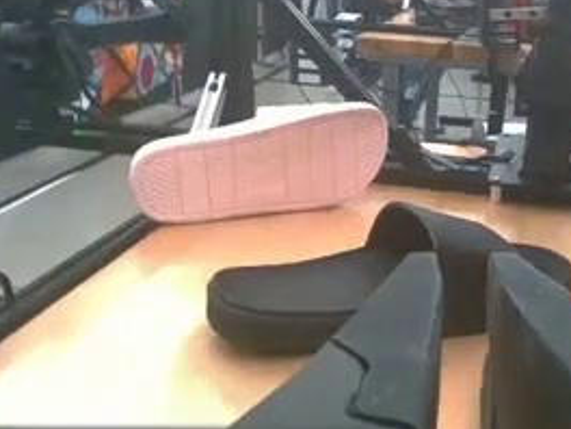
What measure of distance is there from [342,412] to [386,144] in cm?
65.5

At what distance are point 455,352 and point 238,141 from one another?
29.4cm

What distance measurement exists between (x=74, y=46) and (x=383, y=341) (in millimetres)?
865

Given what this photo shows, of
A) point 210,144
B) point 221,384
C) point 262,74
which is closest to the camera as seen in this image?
point 221,384

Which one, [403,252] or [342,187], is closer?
[403,252]

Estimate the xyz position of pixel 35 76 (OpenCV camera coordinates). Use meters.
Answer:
(-0.292, -0.165, 0.888)

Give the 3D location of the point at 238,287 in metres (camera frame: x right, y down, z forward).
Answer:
(-0.029, 0.048, 0.485)

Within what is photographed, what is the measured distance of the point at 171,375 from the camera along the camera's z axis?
44.6 cm

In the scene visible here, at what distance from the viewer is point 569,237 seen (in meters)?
0.64

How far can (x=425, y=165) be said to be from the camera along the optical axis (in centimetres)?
76.8

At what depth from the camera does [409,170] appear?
2.542ft

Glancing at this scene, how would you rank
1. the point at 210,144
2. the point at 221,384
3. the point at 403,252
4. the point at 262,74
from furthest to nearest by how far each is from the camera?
the point at 262,74
the point at 210,144
the point at 403,252
the point at 221,384

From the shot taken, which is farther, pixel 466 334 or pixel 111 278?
pixel 111 278

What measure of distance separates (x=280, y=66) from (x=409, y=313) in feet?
2.47

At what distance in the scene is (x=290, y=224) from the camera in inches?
26.64

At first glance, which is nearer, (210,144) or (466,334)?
(466,334)

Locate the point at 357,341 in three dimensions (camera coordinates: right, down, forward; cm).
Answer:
(0.8, 1.4, 7.8)

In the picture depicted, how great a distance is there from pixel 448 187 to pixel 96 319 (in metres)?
0.41

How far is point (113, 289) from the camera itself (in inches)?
22.04

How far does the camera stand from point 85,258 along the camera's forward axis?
1.971 feet

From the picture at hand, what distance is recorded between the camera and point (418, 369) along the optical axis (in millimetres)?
70

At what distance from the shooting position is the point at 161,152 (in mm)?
644

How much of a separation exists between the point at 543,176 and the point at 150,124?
0.49m
